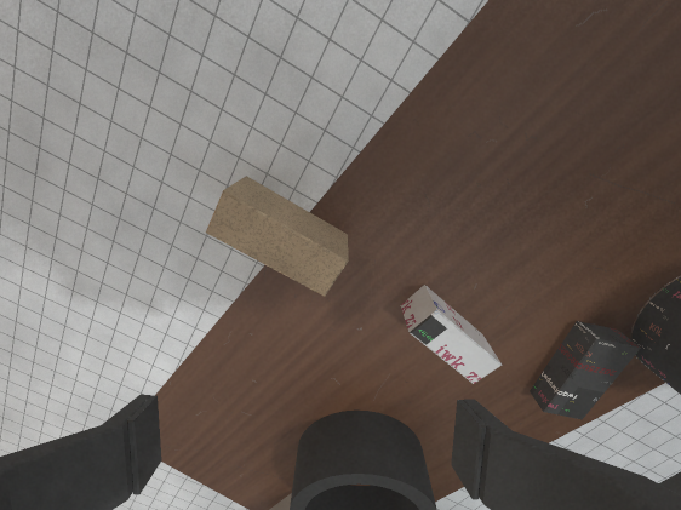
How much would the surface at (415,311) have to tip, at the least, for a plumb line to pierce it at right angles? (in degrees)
90°

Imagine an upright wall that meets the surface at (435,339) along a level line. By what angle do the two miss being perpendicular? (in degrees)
0°

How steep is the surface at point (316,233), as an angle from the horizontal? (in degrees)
90°

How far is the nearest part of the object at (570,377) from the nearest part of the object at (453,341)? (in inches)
2 in

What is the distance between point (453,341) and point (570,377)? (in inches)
3 in

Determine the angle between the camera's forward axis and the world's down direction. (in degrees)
21°

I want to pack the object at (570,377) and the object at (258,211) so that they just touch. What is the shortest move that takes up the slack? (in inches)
6 in

